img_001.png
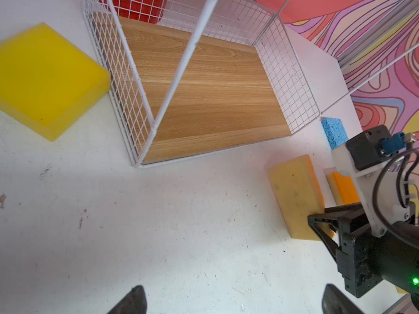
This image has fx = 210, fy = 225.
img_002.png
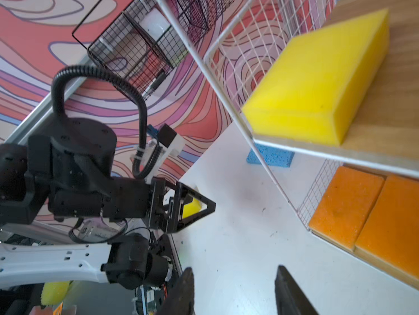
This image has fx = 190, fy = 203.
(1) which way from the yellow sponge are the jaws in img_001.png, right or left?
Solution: Right
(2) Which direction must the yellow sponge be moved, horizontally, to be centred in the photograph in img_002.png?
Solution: Left
